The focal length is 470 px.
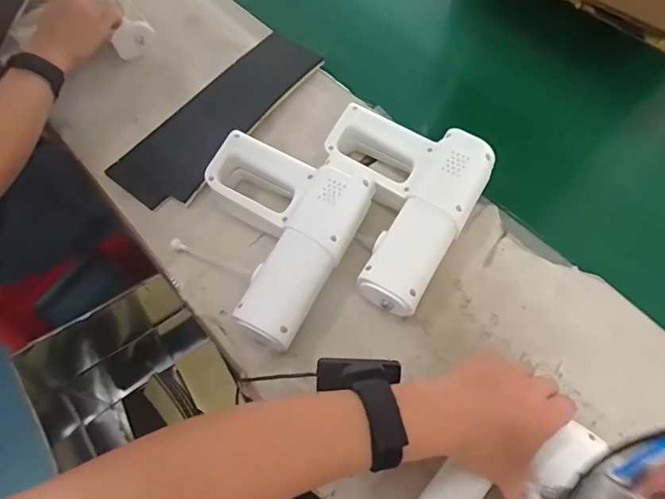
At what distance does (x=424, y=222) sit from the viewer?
0.496 m

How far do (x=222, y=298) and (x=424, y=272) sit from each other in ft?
0.729

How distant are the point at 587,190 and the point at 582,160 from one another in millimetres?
52

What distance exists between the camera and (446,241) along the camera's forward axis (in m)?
0.497

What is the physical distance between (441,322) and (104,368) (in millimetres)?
879

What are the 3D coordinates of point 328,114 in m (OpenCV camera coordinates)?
(-0.006, -0.197, 0.688)

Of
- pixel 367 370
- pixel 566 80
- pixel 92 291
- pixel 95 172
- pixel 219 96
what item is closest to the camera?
pixel 367 370

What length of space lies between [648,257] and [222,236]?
0.672 m

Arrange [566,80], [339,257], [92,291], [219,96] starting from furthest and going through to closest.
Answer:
[92,291] → [566,80] → [219,96] → [339,257]

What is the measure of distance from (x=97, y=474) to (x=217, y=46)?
0.602 meters

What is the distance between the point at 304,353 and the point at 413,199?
198mm

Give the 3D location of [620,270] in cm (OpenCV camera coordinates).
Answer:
(46.7, 3.4, 78.5)

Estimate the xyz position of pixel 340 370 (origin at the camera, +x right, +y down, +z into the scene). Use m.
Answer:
(0.006, 0.099, 0.388)

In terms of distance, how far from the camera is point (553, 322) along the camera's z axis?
489 mm

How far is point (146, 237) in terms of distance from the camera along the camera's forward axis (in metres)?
0.547

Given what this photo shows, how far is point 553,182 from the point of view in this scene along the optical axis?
2.636ft

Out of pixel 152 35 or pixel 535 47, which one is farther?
pixel 535 47

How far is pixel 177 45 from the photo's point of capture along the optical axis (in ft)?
2.283

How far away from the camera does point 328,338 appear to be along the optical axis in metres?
0.491

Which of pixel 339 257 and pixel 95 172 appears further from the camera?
pixel 95 172

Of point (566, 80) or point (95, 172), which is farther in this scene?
point (566, 80)

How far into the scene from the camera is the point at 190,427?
326 mm

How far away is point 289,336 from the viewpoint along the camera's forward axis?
18.36 inches
